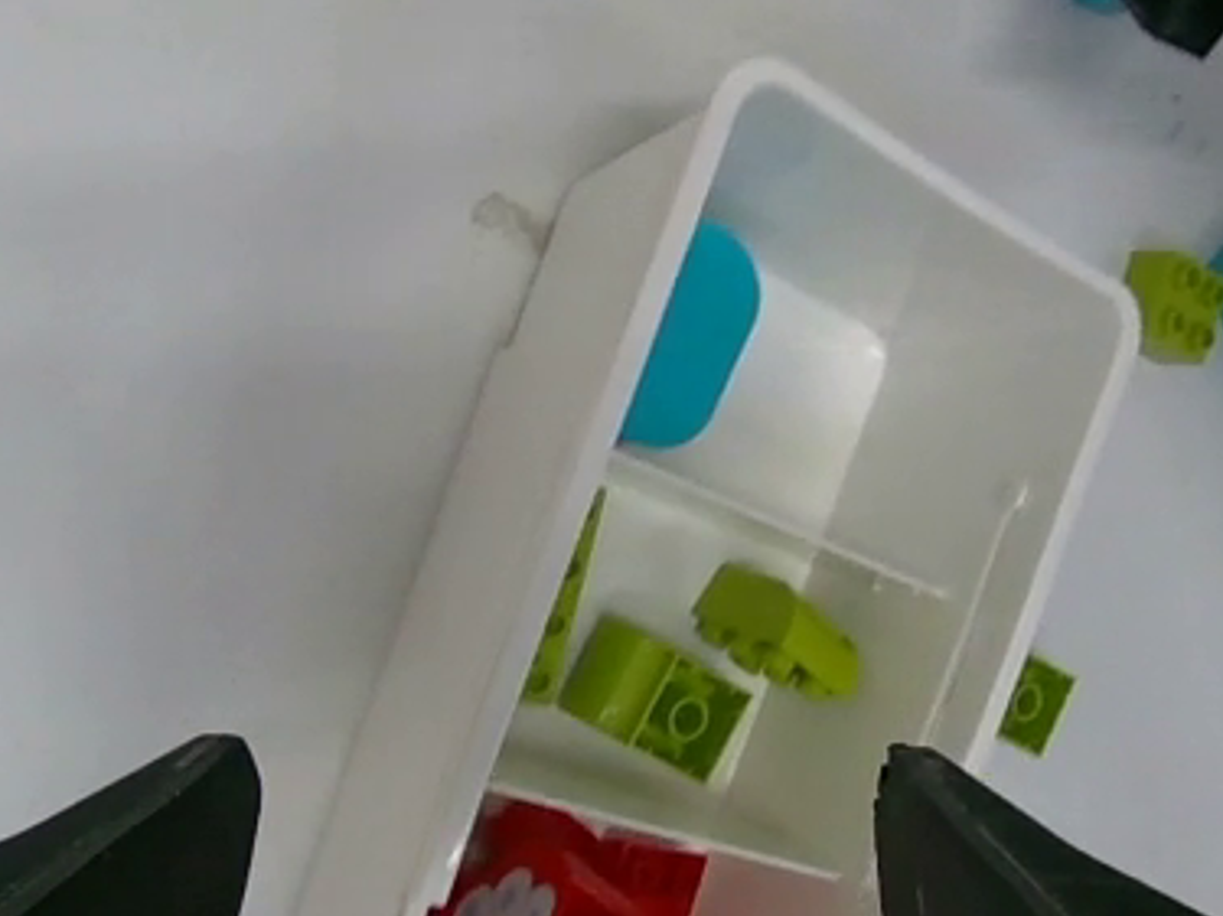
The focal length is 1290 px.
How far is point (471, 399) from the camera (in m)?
0.358
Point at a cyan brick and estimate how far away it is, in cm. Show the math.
Location: (689, 340)
Edges: (661, 449), (739, 238)
Apparent span = √((739 - 661)² + (449 - 238)²) = 225 px
Physical span ≈ 6.1 cm
Distance from the camera = focal length · physical span / apparent span = 1290 · 6.1 / 225 = 35.0 cm
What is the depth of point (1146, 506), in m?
0.484
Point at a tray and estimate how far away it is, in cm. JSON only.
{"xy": [484, 536], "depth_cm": 31.7}
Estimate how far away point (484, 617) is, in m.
0.298
